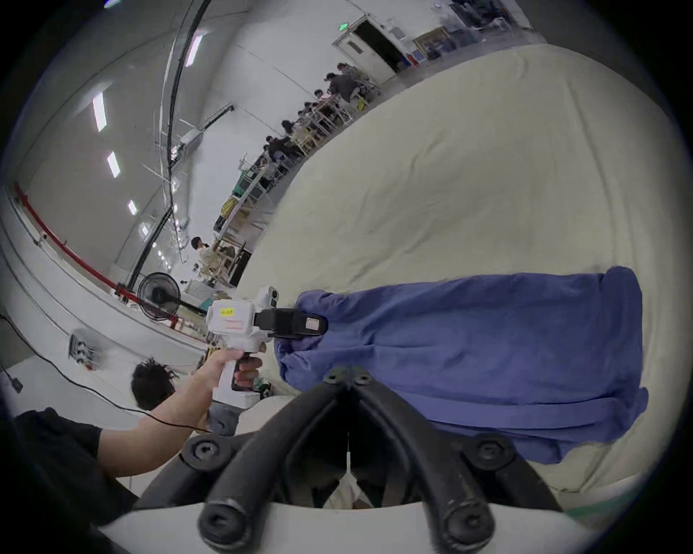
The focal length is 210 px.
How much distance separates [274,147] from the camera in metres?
4.79

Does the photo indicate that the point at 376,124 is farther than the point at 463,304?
Yes

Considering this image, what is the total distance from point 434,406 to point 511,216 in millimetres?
249

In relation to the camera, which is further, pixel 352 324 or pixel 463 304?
pixel 352 324

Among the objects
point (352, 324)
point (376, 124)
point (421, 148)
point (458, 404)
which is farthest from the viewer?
point (376, 124)

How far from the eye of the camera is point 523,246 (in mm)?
180

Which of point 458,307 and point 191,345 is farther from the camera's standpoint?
point 191,345

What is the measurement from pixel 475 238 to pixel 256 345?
385 mm

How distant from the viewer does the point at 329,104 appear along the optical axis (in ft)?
12.37

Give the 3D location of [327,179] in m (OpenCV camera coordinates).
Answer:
(-0.080, -0.414, 0.804)

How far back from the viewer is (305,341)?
34.7 centimetres

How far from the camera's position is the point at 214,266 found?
3596 millimetres

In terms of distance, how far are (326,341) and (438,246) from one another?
8.96 inches

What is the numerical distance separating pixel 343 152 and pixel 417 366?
3.100 ft

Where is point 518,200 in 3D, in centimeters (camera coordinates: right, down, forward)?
(23.4, -10.5, 20.1)

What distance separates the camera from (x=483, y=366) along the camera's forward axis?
165 mm

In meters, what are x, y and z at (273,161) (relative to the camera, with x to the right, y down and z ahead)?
(-2.308, -3.638, 5.523)

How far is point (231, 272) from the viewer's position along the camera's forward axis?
1.98 m

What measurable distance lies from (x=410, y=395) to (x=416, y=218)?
27.2 cm

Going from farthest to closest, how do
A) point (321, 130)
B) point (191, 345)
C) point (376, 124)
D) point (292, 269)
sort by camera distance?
point (321, 130)
point (191, 345)
point (376, 124)
point (292, 269)

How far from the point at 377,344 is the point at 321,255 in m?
0.31

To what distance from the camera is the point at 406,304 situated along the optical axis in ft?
0.82

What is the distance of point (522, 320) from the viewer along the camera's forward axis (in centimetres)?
15.5
